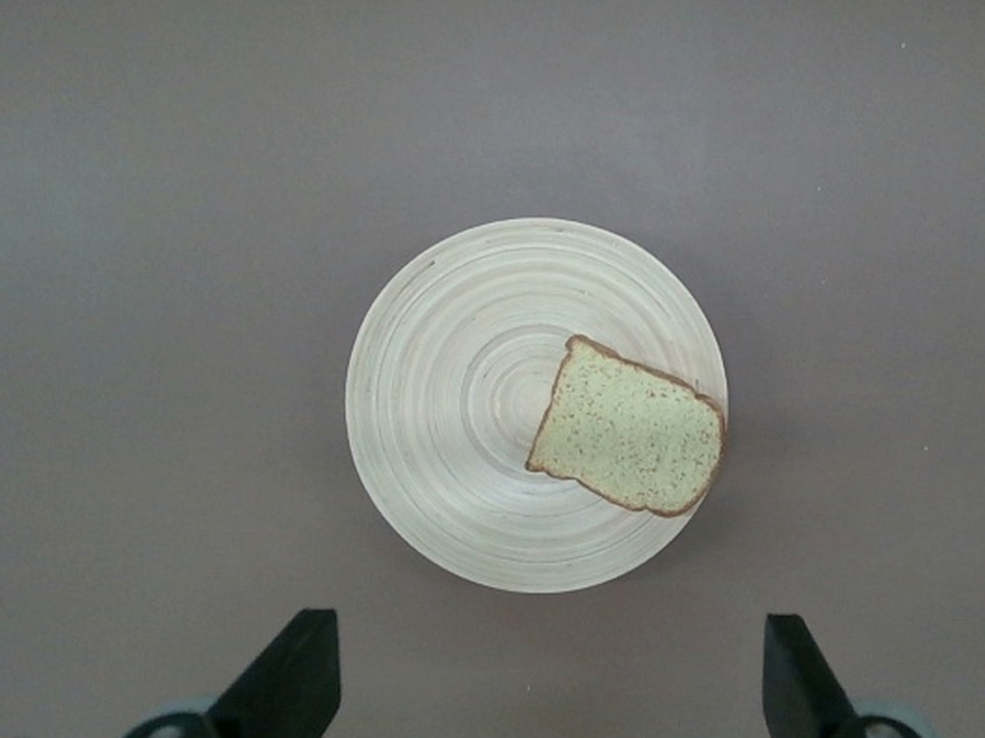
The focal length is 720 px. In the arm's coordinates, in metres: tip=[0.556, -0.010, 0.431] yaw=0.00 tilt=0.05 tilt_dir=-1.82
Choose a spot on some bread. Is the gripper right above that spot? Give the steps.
Bread: pixel (629, 432)
Spot straight below the gripper: (594, 364)
Offset right in the image: about 0.026 m
Offset up in the image: about -0.052 m
Image right, in the arm's axes = (cos(yaw), sin(yaw)) = (cos(0.00), sin(0.00)) = (1.000, 0.000)
Image up, in the arm's axes = (-sin(yaw), cos(yaw)) = (0.000, 1.000)
Move = offset right * image right + offset up * image up = 0.026 * (1.000, 0.000) + (-0.052) * (0.000, 1.000) = (0.026, -0.052) m
New position = tip + move = (0.556, -0.010) + (0.026, -0.052) = (0.582, -0.062) m
Length of the move = sqrt(0.026^2 + (-0.052)^2) = 0.058 m
Lined up (within 0.02 m)? 0.058 >= 0.02, so no
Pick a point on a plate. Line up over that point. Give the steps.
Plate: pixel (459, 346)
Spot straight below the gripper: (594, 364)
Offset right in the image: about -0.108 m
Offset up in the image: about 0.014 m
Image right, in the arm's axes = (cos(yaw), sin(yaw)) = (cos(0.00), sin(0.00)) = (1.000, 0.000)
Image up, in the arm's axes = (-sin(yaw), cos(yaw)) = (0.000, 1.000)
Move = offset right * image right + offset up * image up = -0.108 * (1.000, 0.000) + 0.014 * (0.000, 1.000) = (-0.108, 0.014) m
New position = tip + move = (0.556, -0.010) + (-0.108, 0.014) = (0.448, 0.004) m
Length of the move = sqrt((-0.108)^2 + 0.014^2) = 0.109 m
Lined up already (within 0.02 m)? 0.109 >= 0.02, so no
